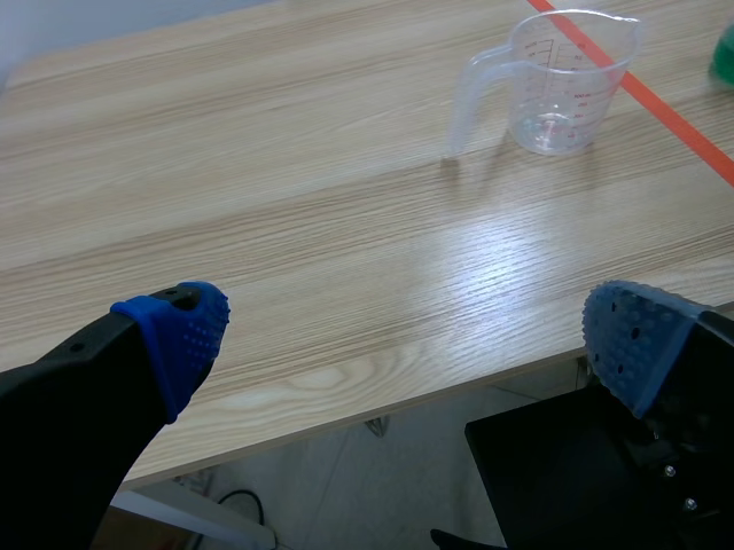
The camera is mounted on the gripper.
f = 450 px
Distance of the point at <642, 356> from camera < 1.9 inches? Yes or no? Answer: no
Which is farther from the spot the photo was taken from, the point at <65, 215> or the point at <476, 80>? Answer: the point at <65, 215>
What distance is the point at <563, 237> from the camera at (inches)? Answer: 13.1 inches
Is the point at <315, 481> nearer the camera than the point at <476, 97>, or is it the reverse? Answer: the point at <476, 97>
Is the point at <678, 174> in excess of 40 inches from the lens? Yes or no? Answer: no
Distance, the point at <476, 80> to the point at <476, 97> (inches)? Answer: 0.5 inches
